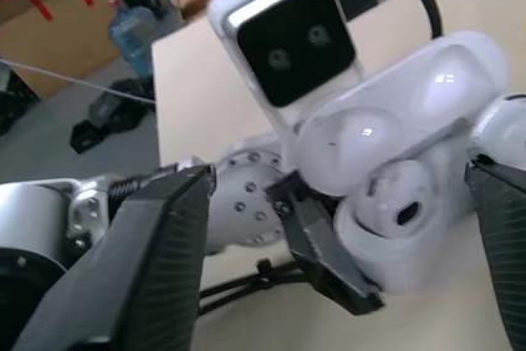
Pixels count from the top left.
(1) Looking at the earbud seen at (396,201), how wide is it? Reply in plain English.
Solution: That'd be about 2.3 centimetres.
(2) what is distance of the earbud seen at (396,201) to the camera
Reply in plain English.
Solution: 12.5 centimetres or so.
